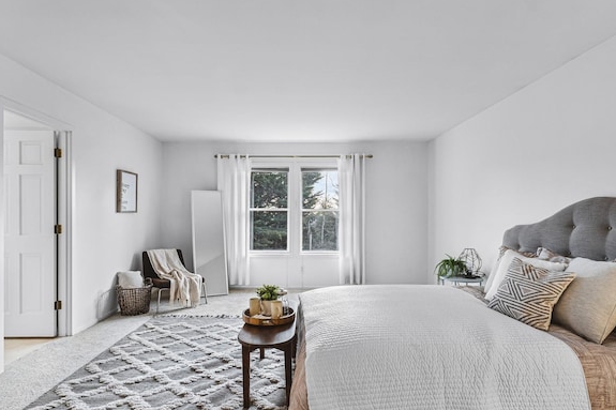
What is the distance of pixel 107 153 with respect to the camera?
452 cm

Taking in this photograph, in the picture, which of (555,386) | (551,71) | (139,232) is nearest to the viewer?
(555,386)

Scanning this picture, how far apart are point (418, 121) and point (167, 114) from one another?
316 centimetres

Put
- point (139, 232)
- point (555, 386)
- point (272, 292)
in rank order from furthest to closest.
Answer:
1. point (139, 232)
2. point (272, 292)
3. point (555, 386)

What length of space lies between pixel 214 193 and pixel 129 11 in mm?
3922

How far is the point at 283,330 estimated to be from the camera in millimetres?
2501

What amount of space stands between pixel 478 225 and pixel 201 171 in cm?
423

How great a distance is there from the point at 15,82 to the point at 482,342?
3.82 meters

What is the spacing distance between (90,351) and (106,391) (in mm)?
940

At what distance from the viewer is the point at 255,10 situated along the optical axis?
2252 millimetres

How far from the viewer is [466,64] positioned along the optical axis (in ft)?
10.2

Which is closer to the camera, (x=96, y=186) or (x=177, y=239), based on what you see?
(x=96, y=186)

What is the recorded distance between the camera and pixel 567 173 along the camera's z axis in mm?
3081

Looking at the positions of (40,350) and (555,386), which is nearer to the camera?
(555,386)

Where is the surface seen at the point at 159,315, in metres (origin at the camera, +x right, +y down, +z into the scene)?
(-1.83, 1.36, 4.56)

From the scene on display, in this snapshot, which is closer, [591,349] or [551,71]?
[591,349]

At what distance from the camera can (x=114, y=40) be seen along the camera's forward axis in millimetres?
2611

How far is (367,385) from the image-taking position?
1683mm

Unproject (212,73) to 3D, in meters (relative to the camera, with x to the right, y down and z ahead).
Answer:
(-0.82, -1.13, 3.23)

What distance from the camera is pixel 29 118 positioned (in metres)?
3.25

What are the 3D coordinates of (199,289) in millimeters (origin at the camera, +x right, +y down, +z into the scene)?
(-1483, 1159, 5103)

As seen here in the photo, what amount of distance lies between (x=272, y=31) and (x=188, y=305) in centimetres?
382

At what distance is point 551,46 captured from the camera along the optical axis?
2.79 meters
